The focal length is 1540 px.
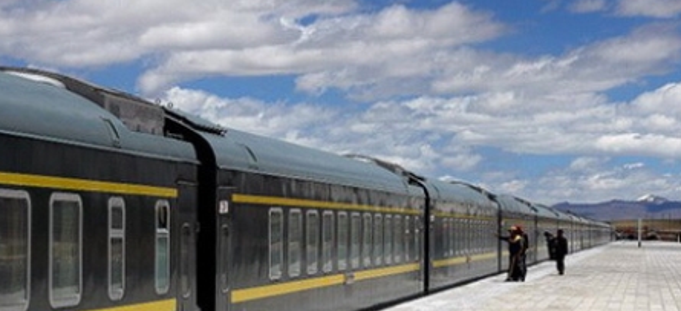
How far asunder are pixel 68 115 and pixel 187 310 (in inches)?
184

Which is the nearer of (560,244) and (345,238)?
(345,238)

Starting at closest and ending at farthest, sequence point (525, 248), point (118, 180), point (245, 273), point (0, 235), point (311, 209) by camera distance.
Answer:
point (0, 235), point (118, 180), point (245, 273), point (311, 209), point (525, 248)

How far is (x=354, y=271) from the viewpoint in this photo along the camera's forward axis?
1220 inches

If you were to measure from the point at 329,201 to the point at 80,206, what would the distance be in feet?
40.9

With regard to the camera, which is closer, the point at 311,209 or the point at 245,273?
the point at 245,273

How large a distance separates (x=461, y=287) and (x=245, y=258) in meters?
26.2

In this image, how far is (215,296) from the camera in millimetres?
21066

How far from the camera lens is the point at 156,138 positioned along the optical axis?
18838 millimetres

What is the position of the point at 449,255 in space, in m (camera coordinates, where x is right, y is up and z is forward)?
(3.23, -2.96, 45.74)

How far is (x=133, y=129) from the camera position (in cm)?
1855

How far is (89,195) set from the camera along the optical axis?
1645cm

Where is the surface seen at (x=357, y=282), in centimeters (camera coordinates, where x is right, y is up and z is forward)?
(34, -259, 3136)

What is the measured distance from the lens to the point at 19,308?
14870 mm

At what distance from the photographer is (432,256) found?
138ft

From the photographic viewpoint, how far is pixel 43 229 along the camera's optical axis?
603 inches

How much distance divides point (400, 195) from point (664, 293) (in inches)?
518

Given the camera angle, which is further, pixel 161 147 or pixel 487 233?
pixel 487 233

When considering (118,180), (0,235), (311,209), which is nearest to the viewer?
(0,235)

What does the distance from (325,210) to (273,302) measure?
12.8ft

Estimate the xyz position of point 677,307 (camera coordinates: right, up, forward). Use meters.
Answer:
(8.43, -3.79, 38.28)

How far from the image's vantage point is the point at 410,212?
38349 mm

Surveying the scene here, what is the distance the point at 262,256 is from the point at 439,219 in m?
20.5
